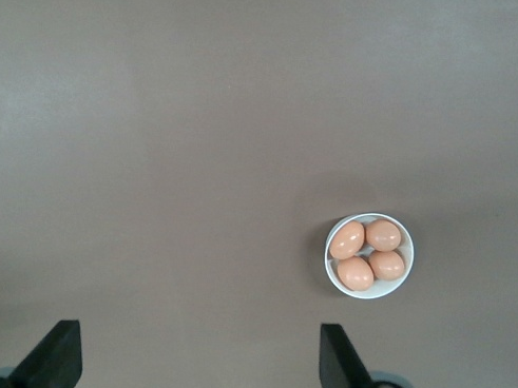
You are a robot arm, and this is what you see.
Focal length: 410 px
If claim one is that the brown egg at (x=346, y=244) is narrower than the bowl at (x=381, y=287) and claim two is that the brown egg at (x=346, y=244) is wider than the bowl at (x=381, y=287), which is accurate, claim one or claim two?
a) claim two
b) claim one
b)
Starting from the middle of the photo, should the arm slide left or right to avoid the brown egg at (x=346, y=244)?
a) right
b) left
b)
